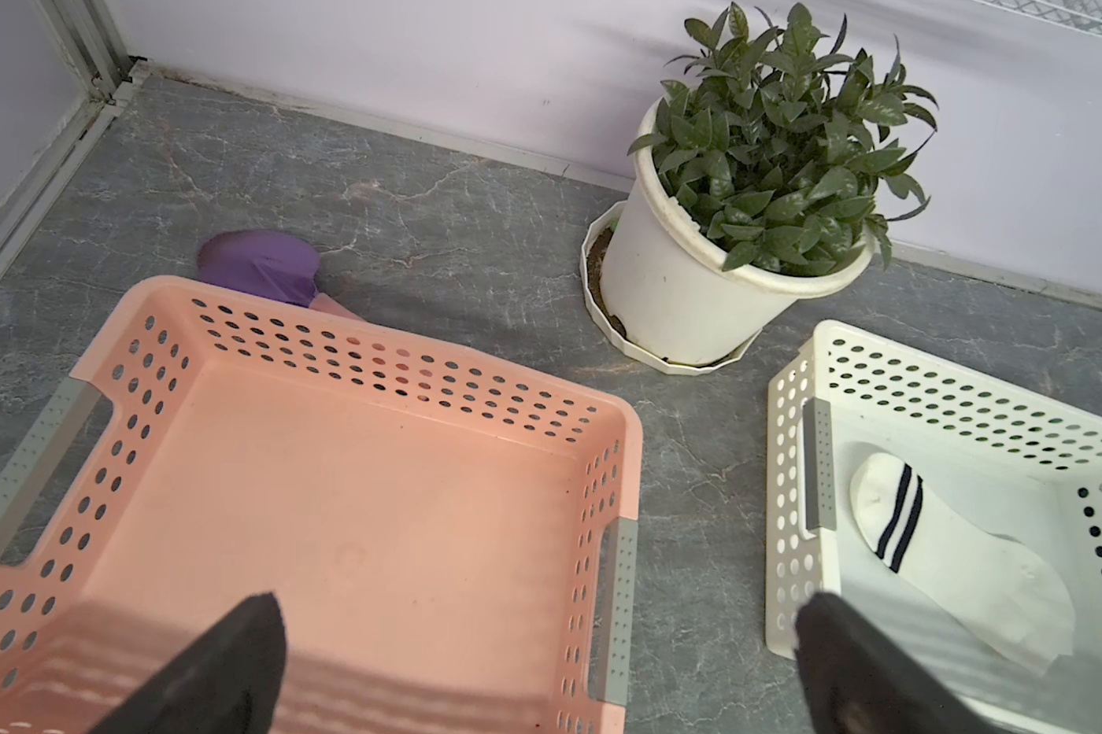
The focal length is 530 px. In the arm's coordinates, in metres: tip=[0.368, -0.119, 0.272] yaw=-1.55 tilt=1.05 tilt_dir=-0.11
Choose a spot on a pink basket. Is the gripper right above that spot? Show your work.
Pink basket: pixel (346, 465)
Spot straight below the gripper: (430, 665)
Gap right in the image ≈ -0.065 m
Gap up in the image ≈ 0.105 m
Image right, in the arm's axes = (cos(yaw), sin(yaw)) = (cos(-1.55), sin(-1.55)) = (0.021, -1.000)
Image up, in the arm's axes = (-sin(yaw), cos(yaw)) = (1.000, 0.021)
Move = gap right × image right + gap up × image up = -0.065 × (0.021, -1.000) + 0.105 × (1.000, 0.021) = (0.104, 0.067) m
Goal = tip + move = (0.368, -0.119) + (0.104, 0.067) = (0.472, -0.052) m
Length of the move = √(0.104² + 0.067²) = 0.124 m
Lined up (within 0.02 m)? 0.124 ≥ 0.02, so no
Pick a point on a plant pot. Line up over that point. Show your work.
Plant pot: pixel (688, 307)
Spot straight below the gripper: (430, 665)
Gap right in the image ≈ 0.150 m
Gap up in the image ≈ 0.196 m
Image right, in the arm's axes = (cos(yaw), sin(yaw)) = (cos(-1.55), sin(-1.55)) = (0.021, -1.000)
Image up, in the arm's axes = (-sin(yaw), cos(yaw)) = (1.000, 0.021)
Move = gap right × image right + gap up × image up = 0.150 × (0.021, -1.000) + 0.196 × (1.000, 0.021) = (0.199, -0.146) m
Goal = tip + move = (0.368, -0.119) + (0.199, -0.146) = (0.567, -0.265) m
Length of the move = √(0.199² + (-0.146)²) = 0.247 m
Already lined up (within 0.02 m)? 0.247 ≥ 0.02, so no
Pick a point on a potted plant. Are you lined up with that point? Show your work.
Potted plant: pixel (767, 150)
Spot straight below the gripper: (430, 665)
Gap right in the image ≈ 0.180 m
Gap up in the image ≈ 0.265 m
Image right, in the arm's axes = (cos(yaw), sin(yaw)) = (cos(-1.55), sin(-1.55)) = (0.021, -1.000)
Image up, in the arm's axes = (-sin(yaw), cos(yaw)) = (1.000, 0.021)
Move = gap right × image right + gap up × image up = 0.180 × (0.021, -1.000) + 0.265 × (1.000, 0.021) = (0.269, -0.174) m
Goal = tip + move = (0.368, -0.119) + (0.269, -0.174) = (0.637, -0.293) m
Length of the move = √(0.269² + (-0.174)²) = 0.320 m
Lined up (within 0.02 m)? 0.320 ≥ 0.02, so no
